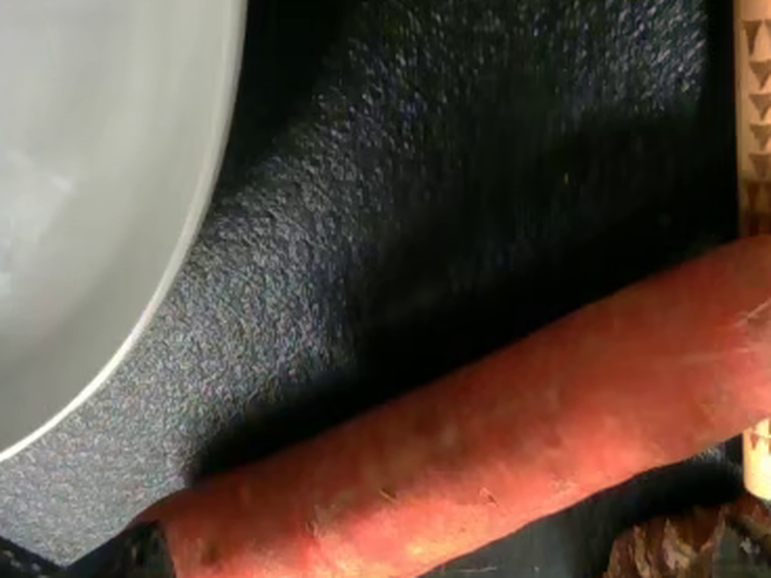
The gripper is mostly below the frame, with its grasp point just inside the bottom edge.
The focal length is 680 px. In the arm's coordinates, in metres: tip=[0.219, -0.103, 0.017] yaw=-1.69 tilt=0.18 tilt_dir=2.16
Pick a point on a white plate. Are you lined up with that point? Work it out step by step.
White plate: pixel (7, 68)
Going straight down, the gripper lands at: (441, 554)
Offset right in the image ≈ -0.057 m
Offset up in the image ≈ 0.060 m
Image right, in the arm's axes = (cos(yaw), sin(yaw)) = (cos(-1.69), sin(-1.69)) = (-0.119, -0.993)
Image up, in the arm's axes = (-sin(yaw), cos(yaw)) = (0.993, -0.119)
Move = offset right × image right + offset up × image up = -0.057 × (-0.119, -0.993) + 0.060 × (0.993, -0.119) = (0.066, 0.049) m
Target = tip + move = (0.219, -0.103) + (0.066, 0.049) = (0.285, -0.054) m
Length of the move = √(0.066² + 0.049²) = 0.082 m
Lined up (within 0.02 m)? 0.082 ≥ 0.02, so no
